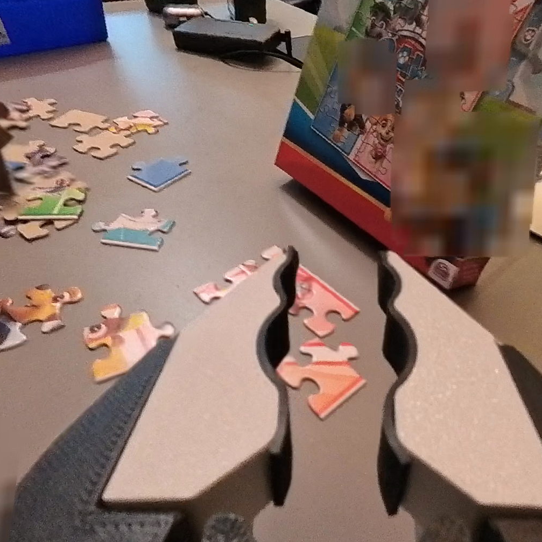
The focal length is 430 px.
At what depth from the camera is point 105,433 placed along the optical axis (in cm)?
7.7

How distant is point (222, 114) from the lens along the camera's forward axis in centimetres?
46.4

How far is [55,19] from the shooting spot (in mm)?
578

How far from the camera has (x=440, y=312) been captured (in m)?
0.097

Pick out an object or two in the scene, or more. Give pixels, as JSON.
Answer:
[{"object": "puzzle box", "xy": [482, 44]}]

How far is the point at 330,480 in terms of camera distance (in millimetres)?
185

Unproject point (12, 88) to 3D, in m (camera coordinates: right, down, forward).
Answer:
(-0.254, -0.183, 0.504)

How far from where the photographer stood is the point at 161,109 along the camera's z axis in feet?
1.550

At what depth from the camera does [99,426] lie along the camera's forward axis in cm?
7.9

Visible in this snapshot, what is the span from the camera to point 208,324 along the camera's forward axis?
10.1cm
